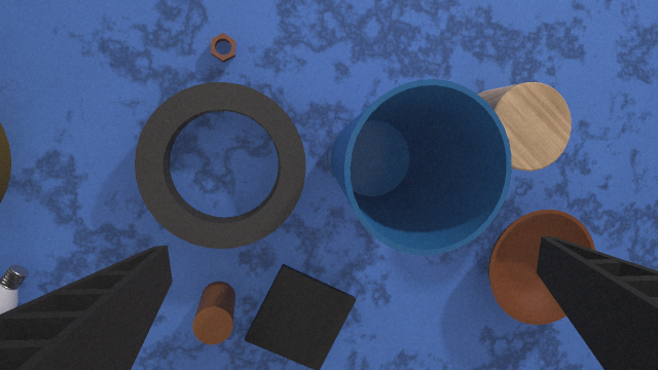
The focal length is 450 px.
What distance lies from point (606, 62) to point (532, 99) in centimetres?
11.6

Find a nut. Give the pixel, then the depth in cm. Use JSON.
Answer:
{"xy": [217, 41], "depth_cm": 30.8}

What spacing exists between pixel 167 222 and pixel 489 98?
0.774 feet

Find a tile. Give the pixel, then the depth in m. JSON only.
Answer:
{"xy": [300, 318], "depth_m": 0.338}

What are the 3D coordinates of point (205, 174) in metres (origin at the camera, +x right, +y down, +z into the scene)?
(-0.088, -0.008, 0.321)

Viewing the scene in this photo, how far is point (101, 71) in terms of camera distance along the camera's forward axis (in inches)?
11.92

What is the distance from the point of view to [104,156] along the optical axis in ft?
1.01

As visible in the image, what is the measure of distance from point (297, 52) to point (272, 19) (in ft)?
0.09

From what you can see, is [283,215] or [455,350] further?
[455,350]

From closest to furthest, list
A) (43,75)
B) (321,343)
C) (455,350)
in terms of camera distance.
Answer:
(43,75) → (321,343) → (455,350)

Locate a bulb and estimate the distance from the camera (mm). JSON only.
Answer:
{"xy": [10, 287], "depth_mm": 291}

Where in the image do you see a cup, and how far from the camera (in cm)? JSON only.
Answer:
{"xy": [425, 167], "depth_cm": 31.8}

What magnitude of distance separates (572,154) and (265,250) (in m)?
0.26

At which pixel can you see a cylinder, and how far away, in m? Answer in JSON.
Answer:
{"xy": [215, 313], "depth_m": 0.282}

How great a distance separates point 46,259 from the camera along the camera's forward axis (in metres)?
0.31

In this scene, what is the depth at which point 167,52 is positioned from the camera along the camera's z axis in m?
0.31

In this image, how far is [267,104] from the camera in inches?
11.81

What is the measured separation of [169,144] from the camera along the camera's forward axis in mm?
299

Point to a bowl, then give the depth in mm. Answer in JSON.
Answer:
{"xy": [521, 264], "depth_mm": 367}

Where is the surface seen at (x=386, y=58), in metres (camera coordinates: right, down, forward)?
(0.042, -0.094, 0.335)

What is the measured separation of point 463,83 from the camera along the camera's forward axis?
0.35 m

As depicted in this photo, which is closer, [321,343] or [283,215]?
[283,215]

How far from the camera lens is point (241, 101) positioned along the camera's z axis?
0.30m
